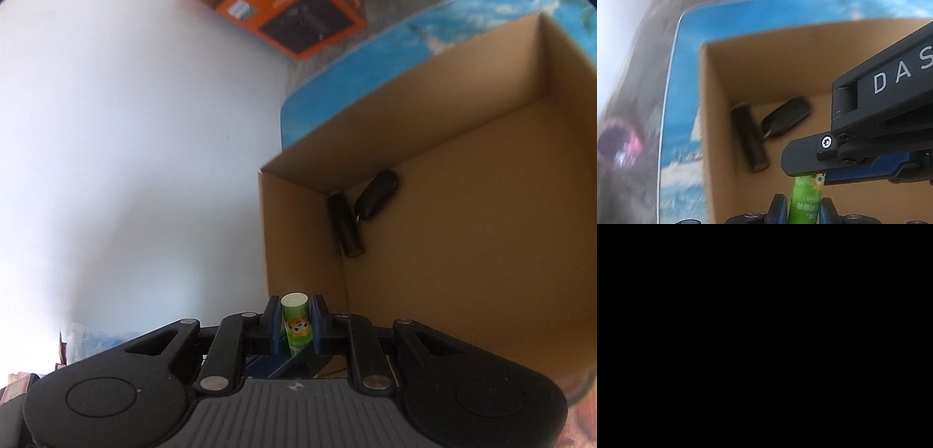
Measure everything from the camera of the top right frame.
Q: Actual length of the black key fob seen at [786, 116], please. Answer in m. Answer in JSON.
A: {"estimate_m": 0.064}
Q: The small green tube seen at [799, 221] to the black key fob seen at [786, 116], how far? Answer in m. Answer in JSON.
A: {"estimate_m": 0.197}
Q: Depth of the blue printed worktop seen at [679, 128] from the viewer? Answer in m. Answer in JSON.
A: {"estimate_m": 0.322}
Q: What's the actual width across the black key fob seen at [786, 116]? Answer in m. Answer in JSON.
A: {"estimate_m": 0.030}
